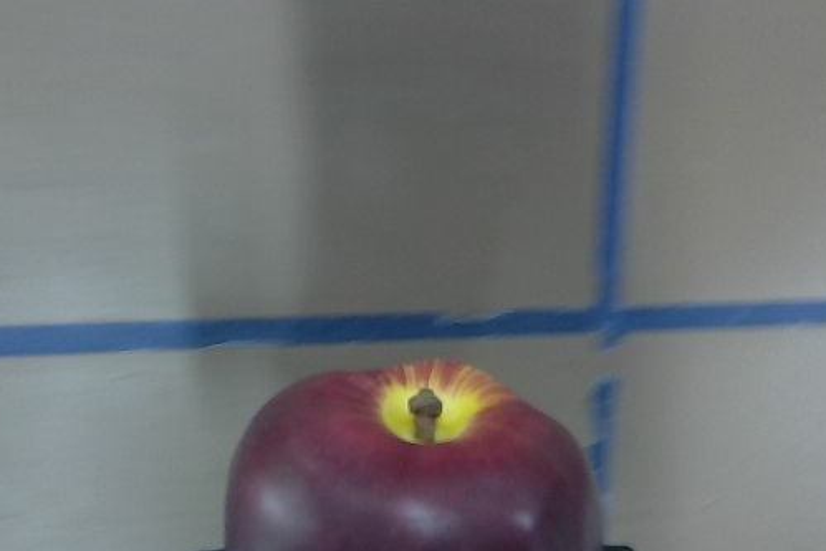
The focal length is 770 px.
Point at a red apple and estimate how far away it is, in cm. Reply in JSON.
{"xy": [416, 518], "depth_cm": 13.8}
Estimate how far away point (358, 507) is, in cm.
14.0
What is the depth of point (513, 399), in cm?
17.0
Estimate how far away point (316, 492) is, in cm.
14.3
